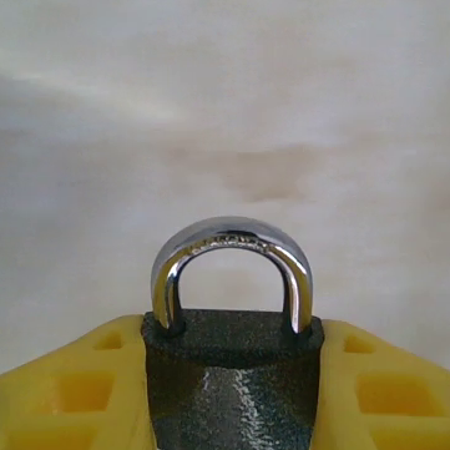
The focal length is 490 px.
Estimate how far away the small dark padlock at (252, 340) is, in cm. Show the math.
True size: about 3.0 cm
Edge pixels: (143, 340), (323, 340)
Size in the image = 323 - 143 = 180 px
Distance = focal length * true size / size in the image = 490 * 3.0 / 180 = 8.2 cm
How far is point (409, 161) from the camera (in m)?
0.273
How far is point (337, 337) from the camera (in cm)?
8.4
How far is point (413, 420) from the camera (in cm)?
6.0
